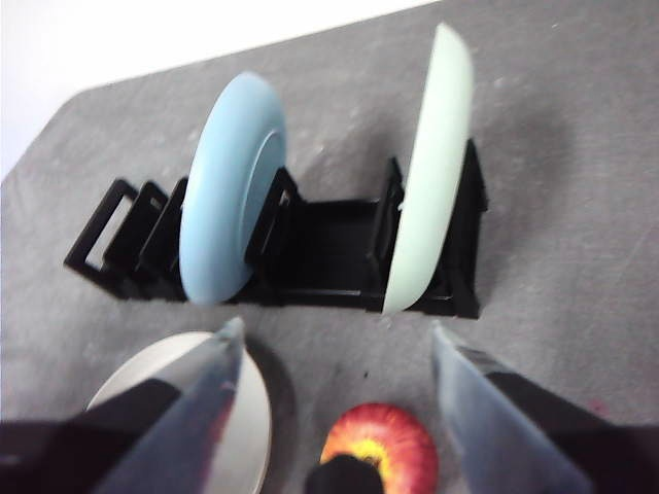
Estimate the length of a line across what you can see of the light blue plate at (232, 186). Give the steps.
Actual size ≈ 18.3 cm
Edge pixels: (197, 302), (263, 79)
Apparent size = √((263 − 197)² + (302 − 79)²) = 233 px
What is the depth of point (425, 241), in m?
0.256
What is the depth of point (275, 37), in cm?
75.6
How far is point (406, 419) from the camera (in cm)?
29.0
